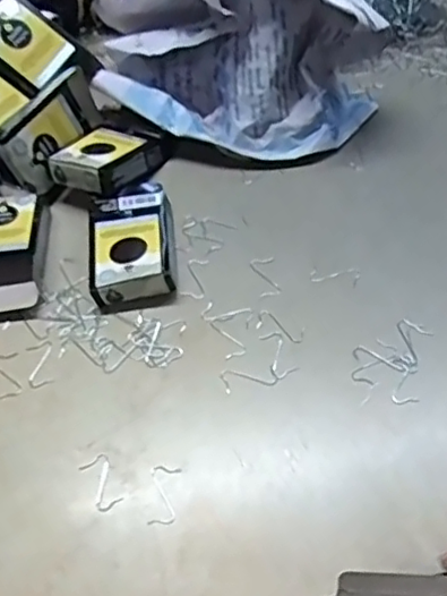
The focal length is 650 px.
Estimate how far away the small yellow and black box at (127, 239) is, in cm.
46.2
